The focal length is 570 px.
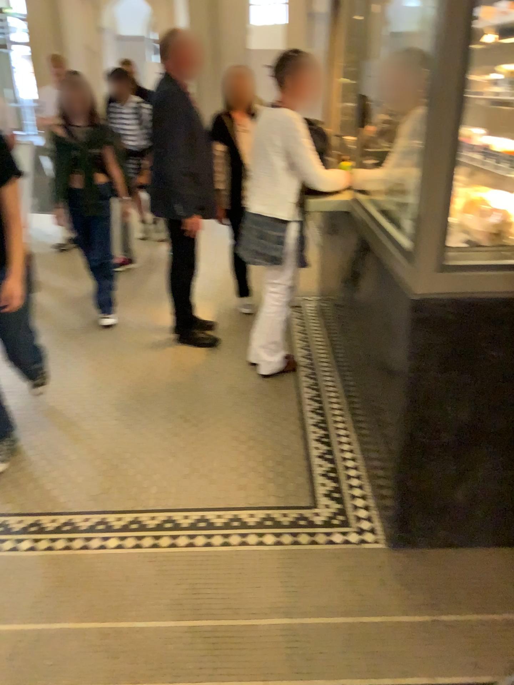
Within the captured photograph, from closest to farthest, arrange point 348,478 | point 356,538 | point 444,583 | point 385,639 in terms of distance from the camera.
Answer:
point 385,639, point 444,583, point 356,538, point 348,478

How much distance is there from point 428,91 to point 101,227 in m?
2.93

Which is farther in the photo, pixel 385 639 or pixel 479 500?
pixel 479 500

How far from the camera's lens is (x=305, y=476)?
2367mm

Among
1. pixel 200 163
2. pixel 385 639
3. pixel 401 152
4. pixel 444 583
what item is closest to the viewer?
pixel 385 639

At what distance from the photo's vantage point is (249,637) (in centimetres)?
169

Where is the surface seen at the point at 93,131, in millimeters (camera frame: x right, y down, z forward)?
(-1115, -1421, 3855)

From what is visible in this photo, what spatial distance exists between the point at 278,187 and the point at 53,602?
194cm

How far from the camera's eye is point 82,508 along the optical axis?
222 centimetres

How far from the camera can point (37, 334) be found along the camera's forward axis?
2775 mm

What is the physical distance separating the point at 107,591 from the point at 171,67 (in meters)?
2.63

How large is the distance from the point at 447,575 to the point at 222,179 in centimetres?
267

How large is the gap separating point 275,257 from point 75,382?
1.33 meters

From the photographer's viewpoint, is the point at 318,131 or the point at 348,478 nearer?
the point at 348,478

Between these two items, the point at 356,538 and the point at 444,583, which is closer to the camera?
the point at 444,583

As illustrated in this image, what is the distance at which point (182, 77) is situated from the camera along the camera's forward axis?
3.14 m

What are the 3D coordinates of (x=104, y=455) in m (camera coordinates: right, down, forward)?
(-0.69, 0.51, 2.54)

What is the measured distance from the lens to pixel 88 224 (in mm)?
3902

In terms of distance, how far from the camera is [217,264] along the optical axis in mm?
4719

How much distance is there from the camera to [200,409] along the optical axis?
288 cm

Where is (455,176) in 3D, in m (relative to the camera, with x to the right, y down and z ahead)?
(0.68, -0.57, 1.96)

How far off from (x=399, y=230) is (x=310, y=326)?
1.87 meters

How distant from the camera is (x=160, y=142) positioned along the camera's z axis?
312 cm
